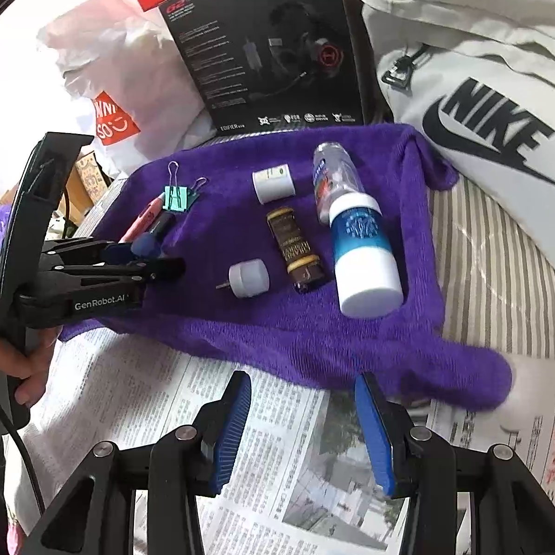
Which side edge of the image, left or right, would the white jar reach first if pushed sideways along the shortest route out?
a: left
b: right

b: right

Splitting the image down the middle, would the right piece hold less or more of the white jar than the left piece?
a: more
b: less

a: more

